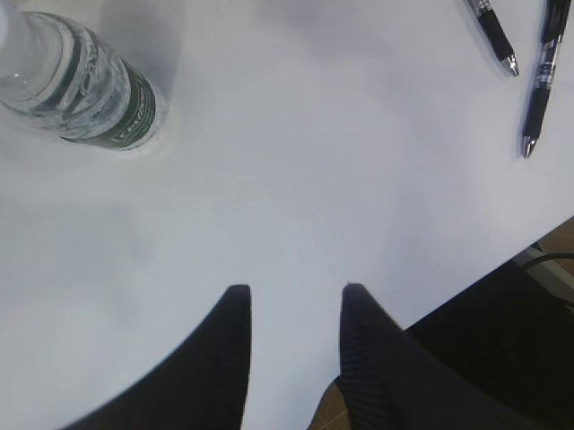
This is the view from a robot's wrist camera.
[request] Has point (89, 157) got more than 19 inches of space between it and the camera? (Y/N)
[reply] N
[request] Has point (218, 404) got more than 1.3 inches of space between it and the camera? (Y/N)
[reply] Y
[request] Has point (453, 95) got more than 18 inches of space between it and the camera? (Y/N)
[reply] N
